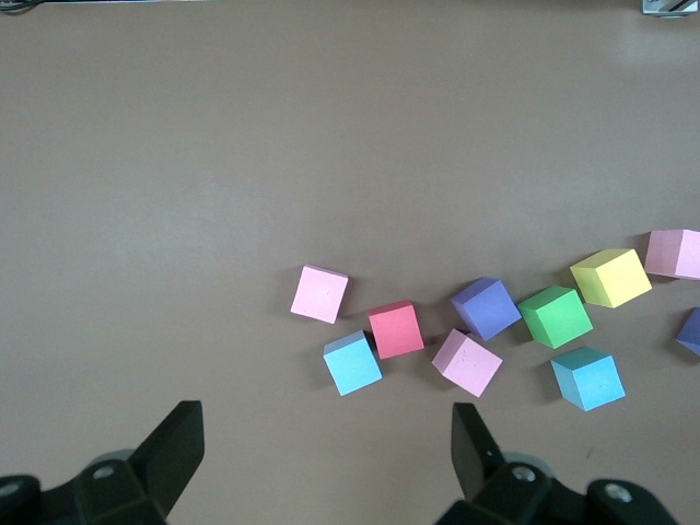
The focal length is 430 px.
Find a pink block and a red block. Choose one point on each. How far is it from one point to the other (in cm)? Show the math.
Pink block: pixel (467, 362), depth ~ 56.1 cm
Red block: pixel (394, 329), depth ~ 55.8 cm
Gap in the image plane ~ 10.7 cm
Depth gap = 56.1 - 55.8 = 0.3 cm
Distance = sqrt(gap in the image plane**2 + depth gap**2) = sqrt(10.7**2 + 0.3**2) = 10.7 cm
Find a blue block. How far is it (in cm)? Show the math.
Pixel: (352, 364)
Edges: (329, 372), (373, 353)
Size in the image = sqrt((373 - 329)**2 + (372 - 353)**2) = 48 px
Real size ~ 6.3 cm
Distance from the camera = focal length * real size / size in the image = 430 * 6.3 / 48 = 56.4 cm
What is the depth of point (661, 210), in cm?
62.8
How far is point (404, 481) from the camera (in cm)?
62.6
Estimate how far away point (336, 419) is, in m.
0.619
